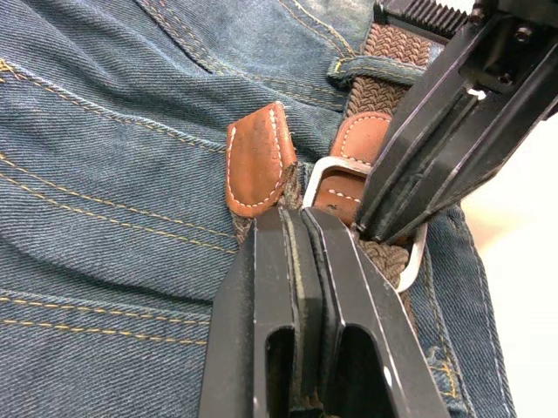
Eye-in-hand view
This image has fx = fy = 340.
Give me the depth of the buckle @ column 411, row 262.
Approximately 105 millimeters.
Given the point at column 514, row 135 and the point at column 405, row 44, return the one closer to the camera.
The point at column 514, row 135.
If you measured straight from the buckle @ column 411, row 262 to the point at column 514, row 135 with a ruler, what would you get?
Approximately 45 millimeters.
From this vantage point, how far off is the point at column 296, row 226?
Approximately 77 millimeters.
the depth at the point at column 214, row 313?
Approximately 60 millimeters.
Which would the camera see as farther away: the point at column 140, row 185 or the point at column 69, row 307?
The point at column 140, row 185.
